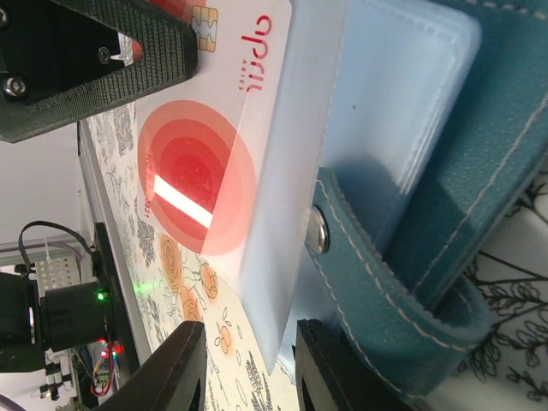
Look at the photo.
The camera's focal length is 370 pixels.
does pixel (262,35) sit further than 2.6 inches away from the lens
Yes.
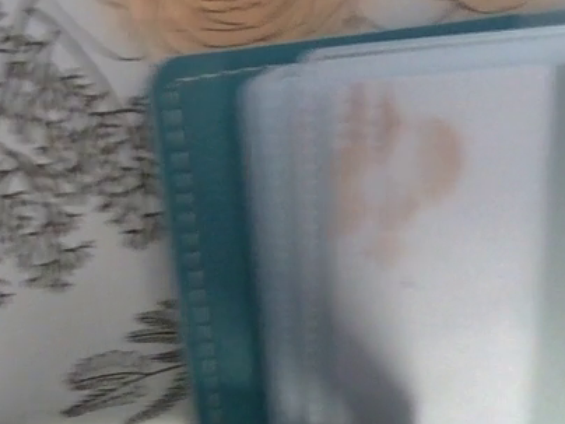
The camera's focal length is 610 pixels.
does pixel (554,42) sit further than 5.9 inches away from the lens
No.
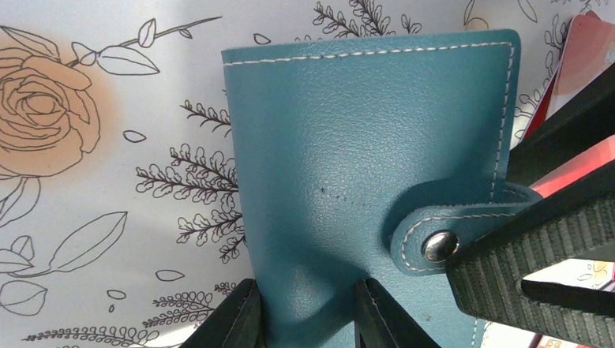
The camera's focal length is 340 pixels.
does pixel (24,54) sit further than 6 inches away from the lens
No.
